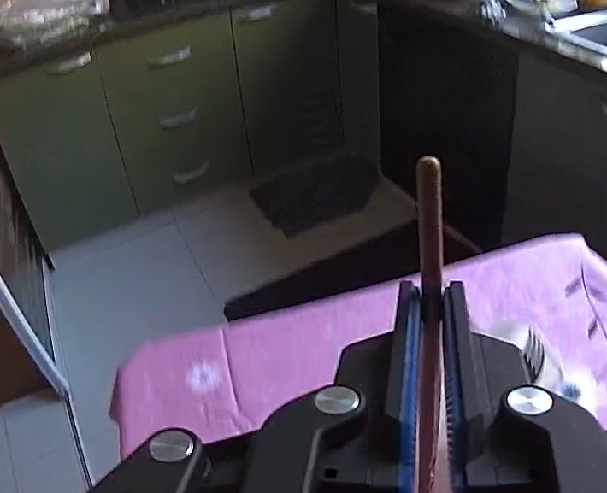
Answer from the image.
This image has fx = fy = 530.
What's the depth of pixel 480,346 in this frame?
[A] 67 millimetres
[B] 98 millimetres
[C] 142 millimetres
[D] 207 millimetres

[B]

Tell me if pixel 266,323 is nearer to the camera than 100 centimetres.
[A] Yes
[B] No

[A]

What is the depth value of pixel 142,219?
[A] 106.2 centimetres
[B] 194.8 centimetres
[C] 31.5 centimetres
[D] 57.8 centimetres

[B]

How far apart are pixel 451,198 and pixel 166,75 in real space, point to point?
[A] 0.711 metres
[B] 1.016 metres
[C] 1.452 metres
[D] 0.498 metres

[B]

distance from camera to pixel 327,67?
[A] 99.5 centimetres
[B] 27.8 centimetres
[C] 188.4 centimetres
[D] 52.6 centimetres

[C]

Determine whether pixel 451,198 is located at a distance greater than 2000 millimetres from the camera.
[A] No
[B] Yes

[A]

